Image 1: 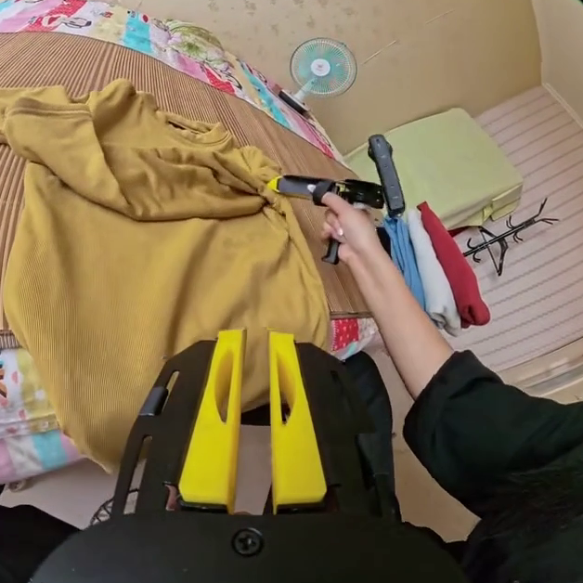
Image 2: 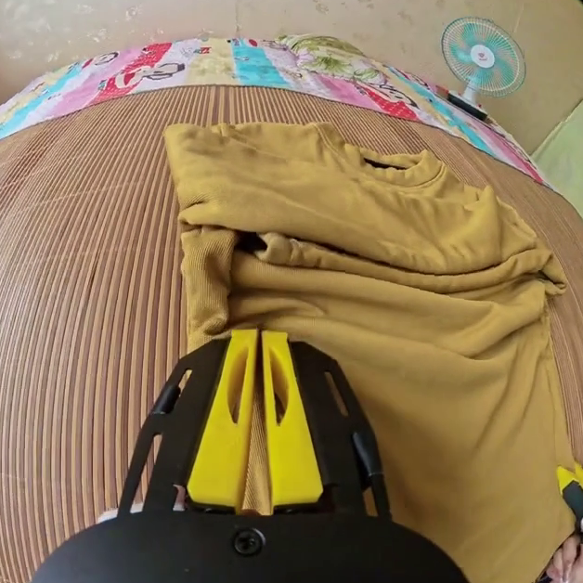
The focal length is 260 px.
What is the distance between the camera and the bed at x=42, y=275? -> 0.144 m.
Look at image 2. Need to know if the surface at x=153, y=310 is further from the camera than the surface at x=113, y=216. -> no
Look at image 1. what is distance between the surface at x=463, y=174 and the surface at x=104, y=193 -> Roughly 2.165 m in a straight line.
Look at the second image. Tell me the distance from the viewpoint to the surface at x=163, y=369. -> Depth: 0.133 m.
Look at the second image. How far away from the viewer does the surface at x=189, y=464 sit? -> Estimated at 0.057 m.
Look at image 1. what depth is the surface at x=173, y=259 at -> Looks like 0.237 m.
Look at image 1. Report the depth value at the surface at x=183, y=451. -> I'd say 0.060 m.
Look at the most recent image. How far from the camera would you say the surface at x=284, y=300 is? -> I'd estimate 0.158 m.
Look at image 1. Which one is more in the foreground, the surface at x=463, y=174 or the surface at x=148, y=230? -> The surface at x=148, y=230 is closer to the camera.
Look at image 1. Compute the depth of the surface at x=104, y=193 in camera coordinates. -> Estimated at 0.209 m.
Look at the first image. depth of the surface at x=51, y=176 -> The surface at x=51, y=176 sits about 0.178 m away.
